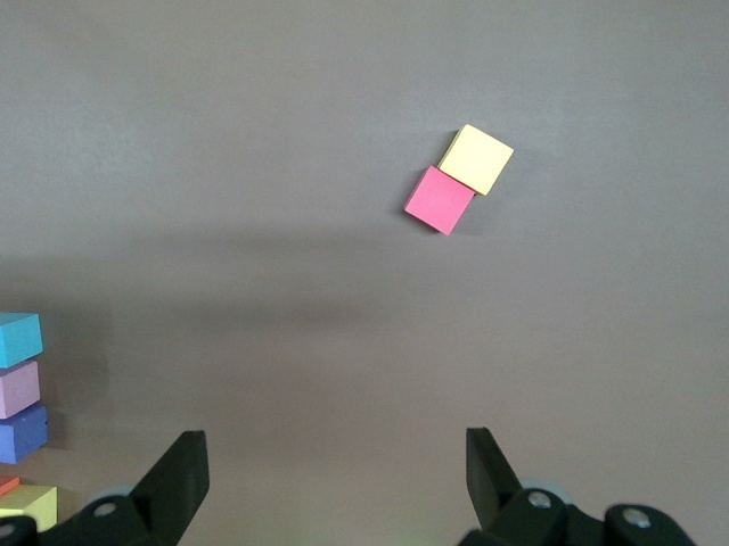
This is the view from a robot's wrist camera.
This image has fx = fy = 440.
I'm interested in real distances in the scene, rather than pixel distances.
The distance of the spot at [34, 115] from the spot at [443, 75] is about 53.8 centimeters.
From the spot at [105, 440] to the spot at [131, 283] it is 25.5 centimeters.
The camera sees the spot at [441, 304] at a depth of 59.0 centimeters.
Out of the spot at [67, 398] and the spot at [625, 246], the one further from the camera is the spot at [67, 398].
